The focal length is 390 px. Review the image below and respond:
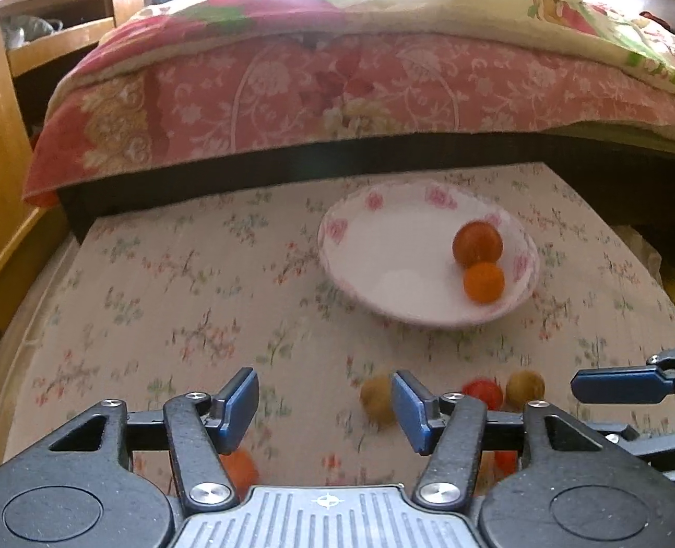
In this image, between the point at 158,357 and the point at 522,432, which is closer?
the point at 522,432

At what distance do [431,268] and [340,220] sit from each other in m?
0.09

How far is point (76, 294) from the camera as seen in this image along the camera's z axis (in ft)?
0.99

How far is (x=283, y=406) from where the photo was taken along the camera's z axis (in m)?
0.23

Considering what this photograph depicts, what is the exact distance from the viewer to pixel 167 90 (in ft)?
1.15

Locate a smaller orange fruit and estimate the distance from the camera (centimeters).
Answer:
(484,281), 27.6 centimeters

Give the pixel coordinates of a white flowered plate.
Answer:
(381, 258)

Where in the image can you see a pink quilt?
(353, 87)

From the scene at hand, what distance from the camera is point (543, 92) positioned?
0.40 metres

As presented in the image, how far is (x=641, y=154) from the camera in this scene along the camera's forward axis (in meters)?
0.47

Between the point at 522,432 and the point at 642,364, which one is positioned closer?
the point at 522,432

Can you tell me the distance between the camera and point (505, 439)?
9.1 centimetres

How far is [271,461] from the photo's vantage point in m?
0.21

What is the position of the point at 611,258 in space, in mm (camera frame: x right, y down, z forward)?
(285, -19, 333)

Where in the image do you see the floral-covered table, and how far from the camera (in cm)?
(183, 301), 30.1 cm

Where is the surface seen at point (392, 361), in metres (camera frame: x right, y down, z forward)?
(0.038, 0.060, 0.261)

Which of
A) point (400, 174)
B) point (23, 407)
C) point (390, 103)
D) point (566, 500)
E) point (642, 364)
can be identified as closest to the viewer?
point (566, 500)

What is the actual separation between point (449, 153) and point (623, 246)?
23.1cm

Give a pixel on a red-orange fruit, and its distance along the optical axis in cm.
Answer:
[477, 243], 29.2 cm

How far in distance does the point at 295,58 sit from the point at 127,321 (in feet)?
0.98

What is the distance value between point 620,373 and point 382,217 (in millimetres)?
254

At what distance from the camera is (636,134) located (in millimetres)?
452
